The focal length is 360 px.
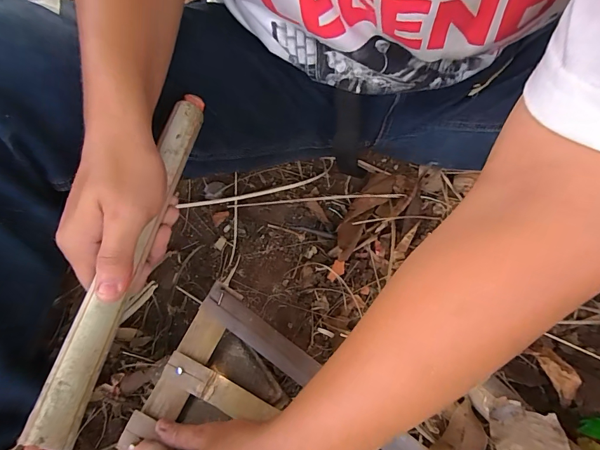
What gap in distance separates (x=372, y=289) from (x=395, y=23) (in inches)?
11.70

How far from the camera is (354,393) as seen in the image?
0.206 metres

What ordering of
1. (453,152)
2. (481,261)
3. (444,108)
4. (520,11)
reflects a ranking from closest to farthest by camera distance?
(481,261) < (520,11) < (444,108) < (453,152)

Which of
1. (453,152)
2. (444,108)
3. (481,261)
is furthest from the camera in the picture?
(453,152)

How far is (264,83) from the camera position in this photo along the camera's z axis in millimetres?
361

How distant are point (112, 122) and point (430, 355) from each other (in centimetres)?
22.1

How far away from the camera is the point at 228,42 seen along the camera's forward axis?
1.121 feet

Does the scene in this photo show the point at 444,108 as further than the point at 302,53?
Yes

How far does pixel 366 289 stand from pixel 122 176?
13.36 inches

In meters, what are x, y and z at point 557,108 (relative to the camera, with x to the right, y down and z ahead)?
(0.104, -0.046, 0.166)

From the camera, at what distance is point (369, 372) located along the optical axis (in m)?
0.203

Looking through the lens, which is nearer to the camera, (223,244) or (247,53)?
(247,53)

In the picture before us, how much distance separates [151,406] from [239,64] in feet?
1.067

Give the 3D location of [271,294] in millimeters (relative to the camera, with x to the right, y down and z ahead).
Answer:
(-37, 87, 442)

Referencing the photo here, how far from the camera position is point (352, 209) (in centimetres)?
49.8

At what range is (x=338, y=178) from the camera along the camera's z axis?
0.536m

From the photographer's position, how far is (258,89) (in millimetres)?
360

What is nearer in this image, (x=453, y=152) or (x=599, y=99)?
(x=599, y=99)

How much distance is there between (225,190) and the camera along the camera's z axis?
50.8 cm

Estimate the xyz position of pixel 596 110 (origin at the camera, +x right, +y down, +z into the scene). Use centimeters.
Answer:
(11.1, -4.2, 15.4)

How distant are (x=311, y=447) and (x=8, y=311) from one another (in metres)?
0.246

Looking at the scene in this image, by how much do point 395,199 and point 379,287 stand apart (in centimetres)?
12.7

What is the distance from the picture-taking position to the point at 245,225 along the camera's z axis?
0.486m
